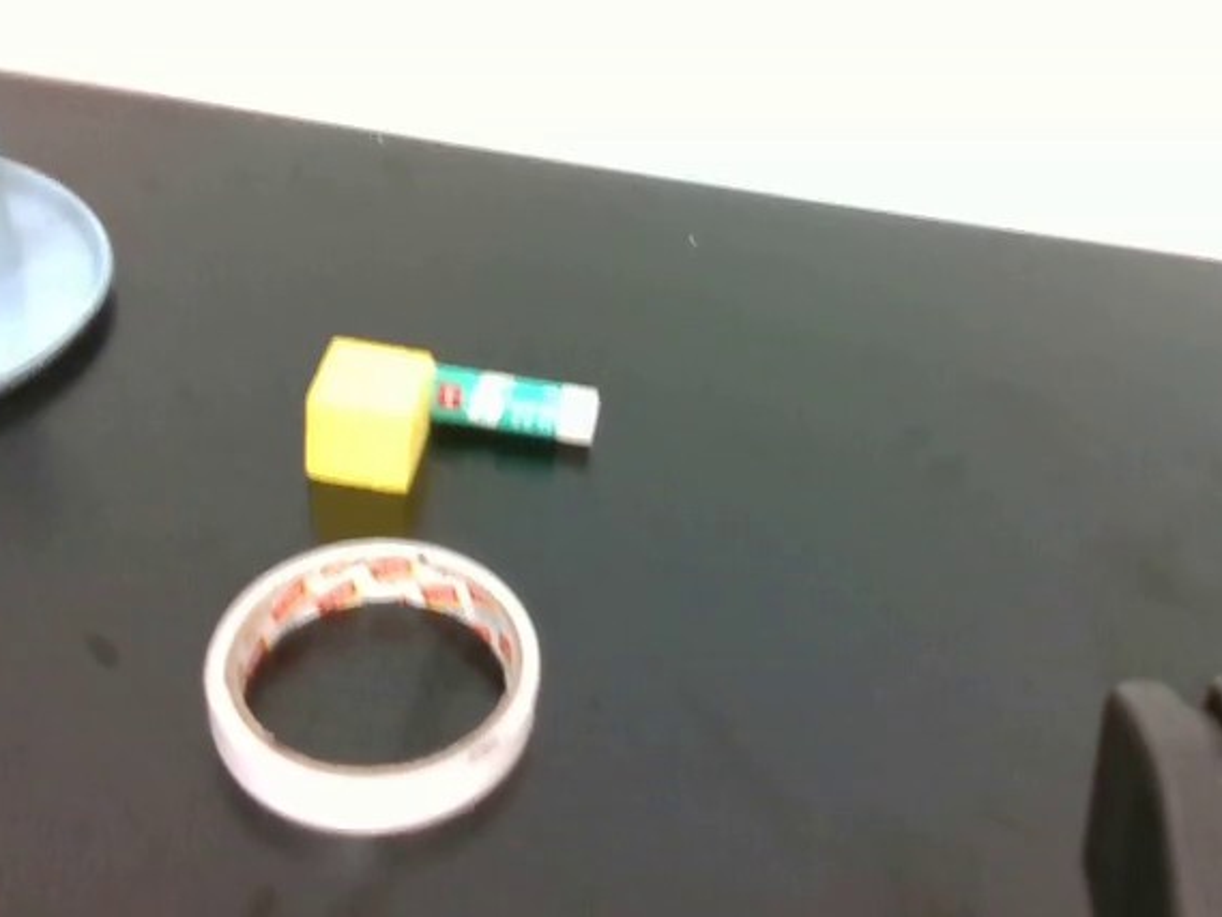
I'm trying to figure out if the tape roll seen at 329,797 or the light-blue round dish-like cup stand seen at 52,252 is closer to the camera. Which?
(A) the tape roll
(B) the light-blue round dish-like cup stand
A
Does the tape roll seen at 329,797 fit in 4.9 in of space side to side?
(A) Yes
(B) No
A
